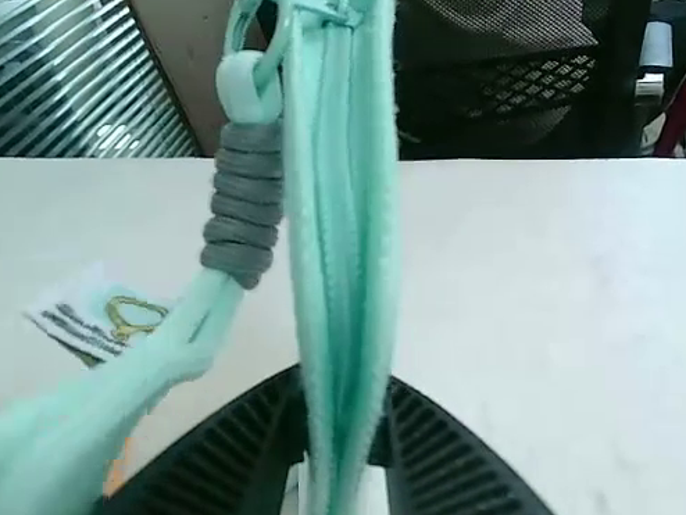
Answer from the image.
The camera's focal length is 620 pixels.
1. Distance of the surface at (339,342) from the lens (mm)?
121
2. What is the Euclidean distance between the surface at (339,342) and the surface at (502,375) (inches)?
9
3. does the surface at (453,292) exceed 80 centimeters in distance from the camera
No
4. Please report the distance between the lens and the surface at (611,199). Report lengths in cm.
44
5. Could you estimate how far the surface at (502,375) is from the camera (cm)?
34
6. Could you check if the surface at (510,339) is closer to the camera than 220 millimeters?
No
